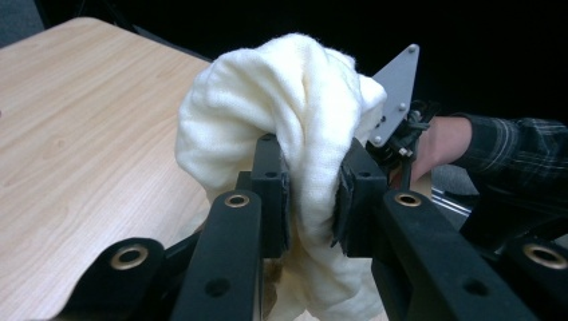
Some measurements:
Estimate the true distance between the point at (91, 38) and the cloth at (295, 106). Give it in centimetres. 49.3 cm
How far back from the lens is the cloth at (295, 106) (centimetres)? 9.6 cm
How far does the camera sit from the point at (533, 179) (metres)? 0.323 m
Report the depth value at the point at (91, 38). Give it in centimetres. 44.6 cm
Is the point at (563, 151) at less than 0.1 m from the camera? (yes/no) No
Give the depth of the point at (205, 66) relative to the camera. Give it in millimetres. 460 mm
